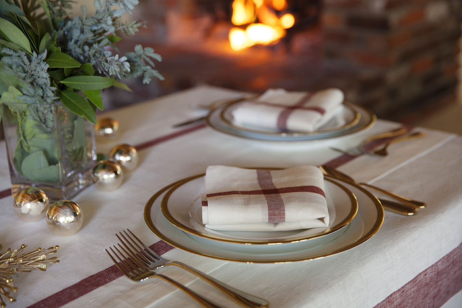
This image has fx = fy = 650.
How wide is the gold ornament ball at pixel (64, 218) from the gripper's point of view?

0.042 m

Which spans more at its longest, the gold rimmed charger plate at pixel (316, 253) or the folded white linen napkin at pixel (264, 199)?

the gold rimmed charger plate

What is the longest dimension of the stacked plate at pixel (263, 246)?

0.266 m

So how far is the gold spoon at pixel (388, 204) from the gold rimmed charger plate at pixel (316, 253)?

0.168 m

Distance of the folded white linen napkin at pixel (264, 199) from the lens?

0.752 m

